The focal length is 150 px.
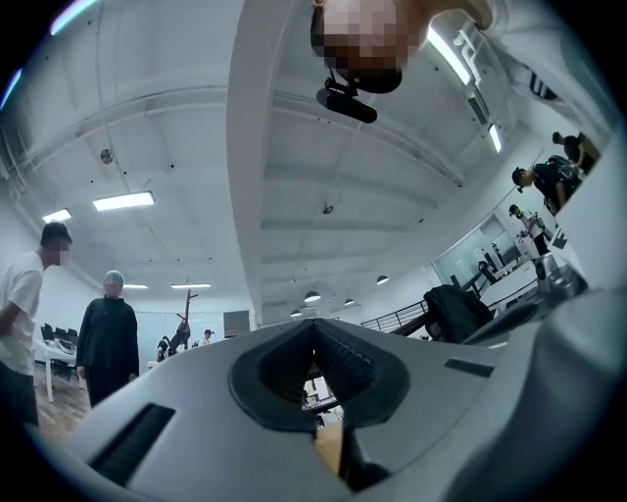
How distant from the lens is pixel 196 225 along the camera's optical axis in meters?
2.77

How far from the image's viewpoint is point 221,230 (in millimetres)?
3127

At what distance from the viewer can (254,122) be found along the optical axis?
1.998 ft

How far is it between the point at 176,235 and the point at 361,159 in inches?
171.24

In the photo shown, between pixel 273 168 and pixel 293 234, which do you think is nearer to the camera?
pixel 273 168

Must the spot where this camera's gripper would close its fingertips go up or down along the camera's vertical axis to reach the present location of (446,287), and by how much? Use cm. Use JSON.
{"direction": "down", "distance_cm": 24.2}

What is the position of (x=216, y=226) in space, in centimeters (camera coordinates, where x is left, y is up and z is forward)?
(220.5, 52.1, 297.9)

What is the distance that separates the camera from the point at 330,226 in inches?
147.61

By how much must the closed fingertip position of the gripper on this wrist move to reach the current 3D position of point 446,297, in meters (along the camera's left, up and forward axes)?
(-0.965, -0.296, 0.731)

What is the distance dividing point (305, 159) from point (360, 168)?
1.06 m

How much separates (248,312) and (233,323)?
0.62 meters

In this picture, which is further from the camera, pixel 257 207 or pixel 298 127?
pixel 298 127

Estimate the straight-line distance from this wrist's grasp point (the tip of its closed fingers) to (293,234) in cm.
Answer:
366.4

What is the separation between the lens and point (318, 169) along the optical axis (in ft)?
8.14

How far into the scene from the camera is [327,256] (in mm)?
4826

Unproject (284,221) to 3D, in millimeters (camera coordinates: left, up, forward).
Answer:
(679, 680, 3403)

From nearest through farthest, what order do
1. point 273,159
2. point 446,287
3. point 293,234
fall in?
1. point 446,287
2. point 273,159
3. point 293,234

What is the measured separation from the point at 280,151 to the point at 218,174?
3.604 feet

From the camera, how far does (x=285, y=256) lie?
4.42 metres

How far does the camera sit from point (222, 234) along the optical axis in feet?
10.59

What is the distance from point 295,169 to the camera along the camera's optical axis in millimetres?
2378

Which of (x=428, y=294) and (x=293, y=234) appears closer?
(x=428, y=294)

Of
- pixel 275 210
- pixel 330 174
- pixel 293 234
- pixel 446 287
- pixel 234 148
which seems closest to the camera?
pixel 234 148

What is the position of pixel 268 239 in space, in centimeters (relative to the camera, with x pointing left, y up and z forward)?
(113.2, 26.1, 366.1)

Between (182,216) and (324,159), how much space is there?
3.05 m

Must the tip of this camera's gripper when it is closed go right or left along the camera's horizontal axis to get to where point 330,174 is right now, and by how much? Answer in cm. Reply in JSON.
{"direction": "right", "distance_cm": 31.7}

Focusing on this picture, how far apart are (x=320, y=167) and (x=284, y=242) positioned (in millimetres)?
2139
